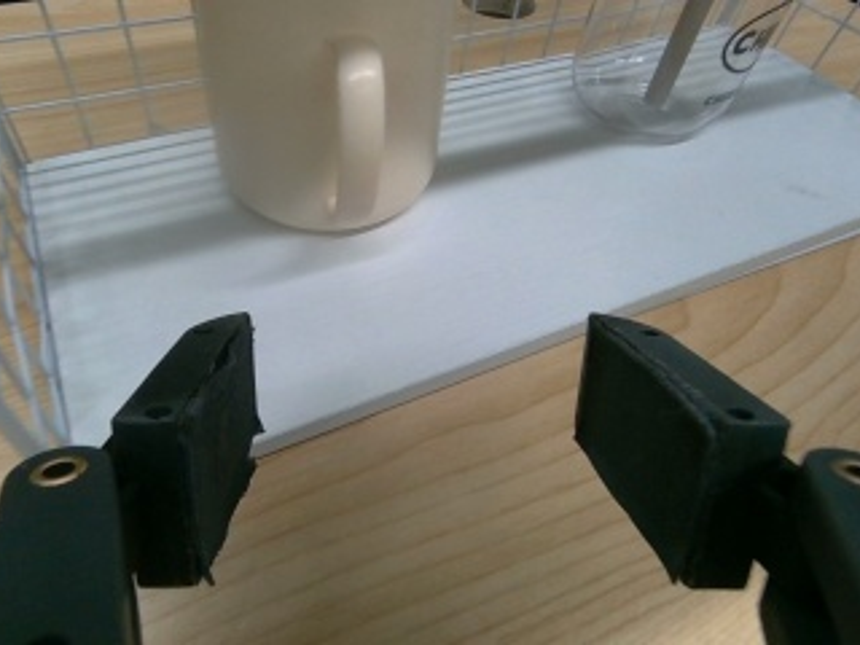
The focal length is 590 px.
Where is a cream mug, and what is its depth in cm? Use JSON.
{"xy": [321, 108], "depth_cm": 16.8}
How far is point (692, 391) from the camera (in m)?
0.07
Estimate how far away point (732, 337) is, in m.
0.22
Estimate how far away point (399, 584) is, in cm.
15.8
